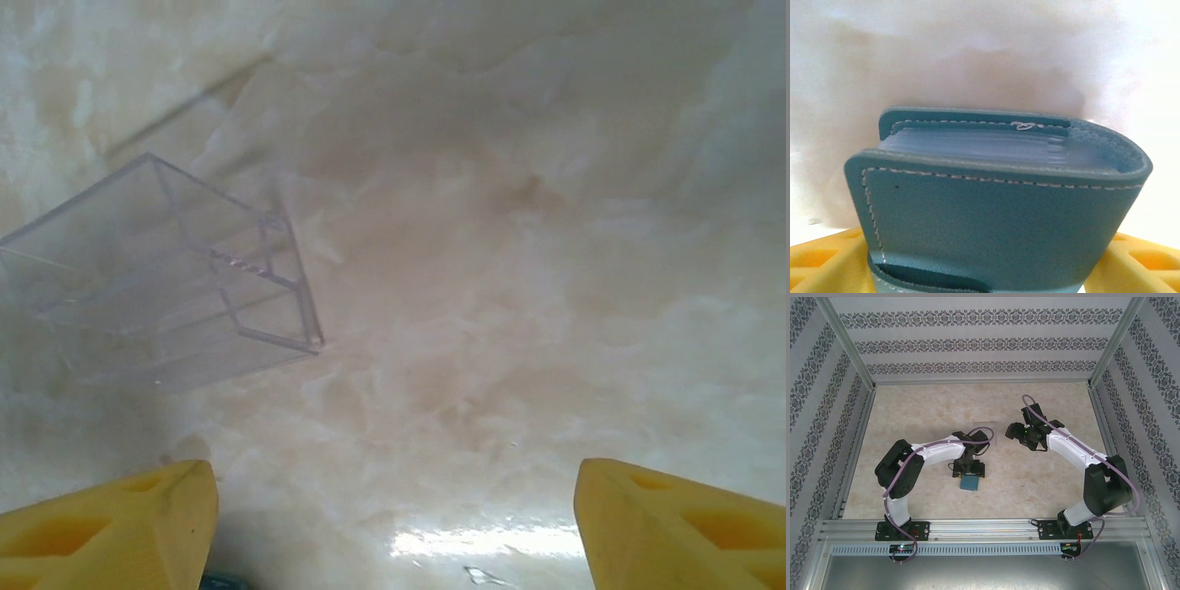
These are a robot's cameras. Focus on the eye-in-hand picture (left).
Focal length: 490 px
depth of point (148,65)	24.1 cm.
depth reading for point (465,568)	19.9 cm.
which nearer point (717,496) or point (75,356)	Point (717,496).
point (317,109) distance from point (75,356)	21.5 cm.
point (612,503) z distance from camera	7.9 cm.
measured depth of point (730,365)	15.3 cm.
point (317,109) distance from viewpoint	20.4 cm.
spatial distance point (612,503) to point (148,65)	27.3 cm.
